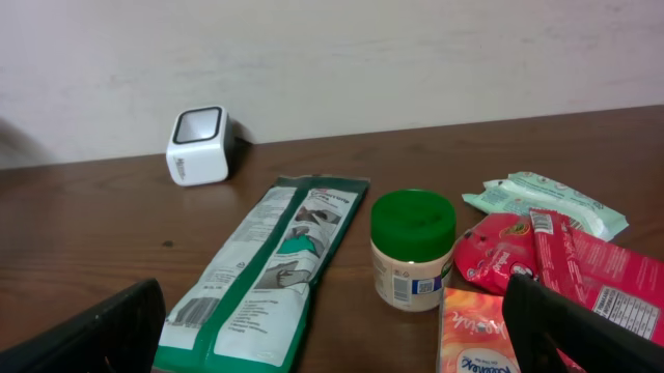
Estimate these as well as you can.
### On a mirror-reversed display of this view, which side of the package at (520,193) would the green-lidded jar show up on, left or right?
Right.

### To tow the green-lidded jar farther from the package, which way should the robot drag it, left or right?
Left.

